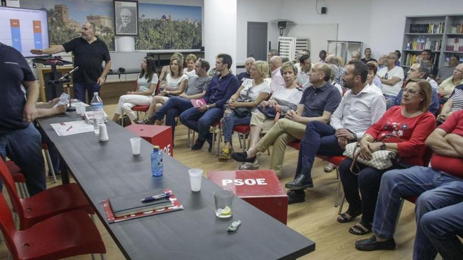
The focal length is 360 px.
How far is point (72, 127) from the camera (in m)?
2.90
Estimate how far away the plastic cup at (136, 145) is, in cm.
228.1
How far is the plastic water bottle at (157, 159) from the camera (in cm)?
196.6
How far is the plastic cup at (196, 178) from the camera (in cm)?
178.0
